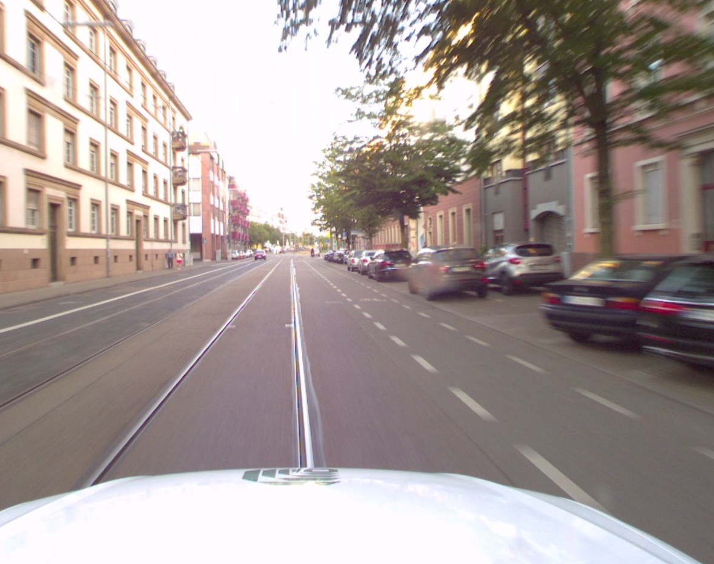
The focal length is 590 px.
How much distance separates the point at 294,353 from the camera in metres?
8.58

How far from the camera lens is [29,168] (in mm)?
21527

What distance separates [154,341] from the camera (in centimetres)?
962

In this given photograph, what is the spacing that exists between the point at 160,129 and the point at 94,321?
120 ft

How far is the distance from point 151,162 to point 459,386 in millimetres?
40527

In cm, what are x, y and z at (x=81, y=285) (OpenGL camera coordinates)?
(-1265, -15, -2533)

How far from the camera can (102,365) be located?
24.7ft

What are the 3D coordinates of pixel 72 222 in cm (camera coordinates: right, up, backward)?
(-1418, 287, -2723)

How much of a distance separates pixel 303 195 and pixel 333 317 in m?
51.2

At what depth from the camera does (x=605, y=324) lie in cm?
872

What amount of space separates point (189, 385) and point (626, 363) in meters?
5.59

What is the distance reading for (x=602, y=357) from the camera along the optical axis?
8593 mm

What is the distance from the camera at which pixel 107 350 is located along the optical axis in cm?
879

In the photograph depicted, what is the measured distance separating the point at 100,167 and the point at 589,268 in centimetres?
2794

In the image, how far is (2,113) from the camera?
19.5 m

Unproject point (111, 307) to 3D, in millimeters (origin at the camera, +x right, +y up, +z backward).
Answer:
(-6946, -711, -15691)

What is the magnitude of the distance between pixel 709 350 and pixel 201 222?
246 feet

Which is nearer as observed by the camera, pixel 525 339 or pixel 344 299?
pixel 525 339

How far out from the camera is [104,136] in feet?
102

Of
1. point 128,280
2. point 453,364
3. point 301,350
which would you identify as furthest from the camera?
point 128,280

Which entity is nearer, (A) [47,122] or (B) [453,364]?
(B) [453,364]

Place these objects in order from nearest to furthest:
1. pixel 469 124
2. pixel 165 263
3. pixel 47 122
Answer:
1. pixel 469 124
2. pixel 47 122
3. pixel 165 263

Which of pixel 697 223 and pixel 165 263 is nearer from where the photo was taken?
pixel 697 223
